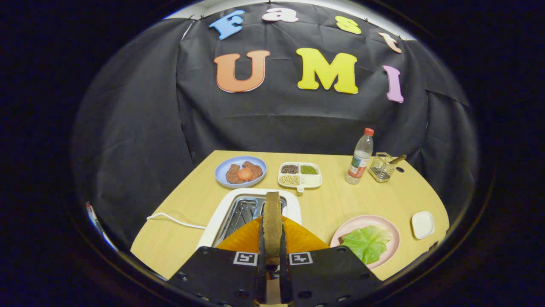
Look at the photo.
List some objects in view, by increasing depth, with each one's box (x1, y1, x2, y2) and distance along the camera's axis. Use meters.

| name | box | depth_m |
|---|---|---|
| plastic bottle | [345, 128, 374, 184] | 0.397 |
| metal wire basket | [369, 152, 397, 182] | 0.442 |
| white divided tray | [278, 162, 322, 193] | 0.468 |
| brown meat patty | [226, 164, 244, 184] | 0.476 |
| tomato slice | [237, 168, 253, 181] | 0.484 |
| blue plate | [215, 156, 267, 188] | 0.508 |
| brown meat patty | [243, 161, 263, 181] | 0.518 |
| yellow letter M | [296, 48, 358, 94] | 0.541 |

